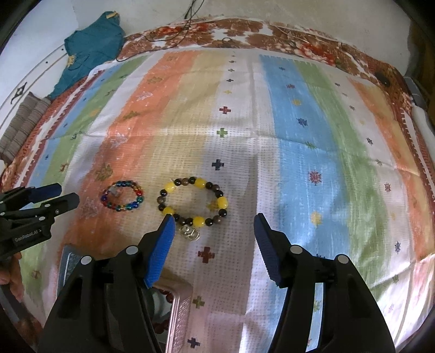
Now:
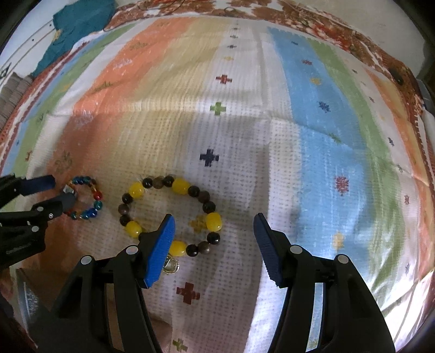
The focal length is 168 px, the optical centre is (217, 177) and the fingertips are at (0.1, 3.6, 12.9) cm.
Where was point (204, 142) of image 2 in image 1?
[214, 155]
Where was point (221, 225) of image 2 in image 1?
[227, 205]
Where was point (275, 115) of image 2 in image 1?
[261, 133]
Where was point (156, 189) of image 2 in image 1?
[183, 186]
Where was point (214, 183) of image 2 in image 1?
[221, 180]
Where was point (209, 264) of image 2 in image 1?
[220, 231]
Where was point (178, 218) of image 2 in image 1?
[199, 204]
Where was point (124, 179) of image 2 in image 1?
[159, 181]
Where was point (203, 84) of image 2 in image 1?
[210, 114]
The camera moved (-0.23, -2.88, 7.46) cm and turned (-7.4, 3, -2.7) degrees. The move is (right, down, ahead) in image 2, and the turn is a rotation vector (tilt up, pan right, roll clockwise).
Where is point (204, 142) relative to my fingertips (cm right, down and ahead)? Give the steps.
In image 1: (214, 155)
Lens distortion: small
With the camera's turn undone = (214, 155) rotated by (7.4, -3, 2.7) degrees = (207, 132)
Shift in y = 132 - 142 = -10 px
Pixels from centre = 132 - 177 = -45 px
Depth = (focal length · move down - pixels from centre · move ahead) / shift = (168 · (-2.88) - (-45) · 7.46) / (-10) = (-483.84 - (-335.7)) / (-10) = -148.14 / (-10) = 14.8 cm
Right of the camera = (x - centre x) · depth / focal length = (204 - 217) · 14.8 / 168 = -1.1 cm
Down from the camera = (y - centre y) · depth / focal length = (142 - 177) · 14.8 / 168 = -3.1 cm
From the fingertips = (right, down, depth) - fingertips = (-1.1, -3.1, 14.8) - (0.1, 3.6, 12.9) = (-1.2, -6.7, 1.9) cm
Would the fingertips close on that exact spot? no
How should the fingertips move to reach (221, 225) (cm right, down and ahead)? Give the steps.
In image 1: (227, 205)
Lens distortion: small
With the camera's turn undone = (227, 205) rotated by (7.4, -3, 2.7) degrees = (217, 183)
Shift in y = 183 - 225 = -42 px
Pixels from centre = 183 - 177 = 6 px
Depth = (focal length · move down - pixels from centre · move ahead) / shift = (168 · (-2.88) - 6 · 7.46) / (-42) = (-483.84 - 44.76) / (-42) = -528.6 / (-42) = 12.6 cm
Right of the camera = (x - centre x) · depth / focal length = (221 - 217) · 12.6 / 168 = 0.3 cm
Down from the camera = (y - centre y) · depth / focal length = (225 - 177) · 12.6 / 168 = 3.6 cm
From the fingertips = (right, down, depth) - fingertips = (0.3, 3.6, 12.6) - (0.1, 3.6, 12.9) = (0.2, 0.0, -0.3) cm
Would the fingertips close on that exact spot? yes
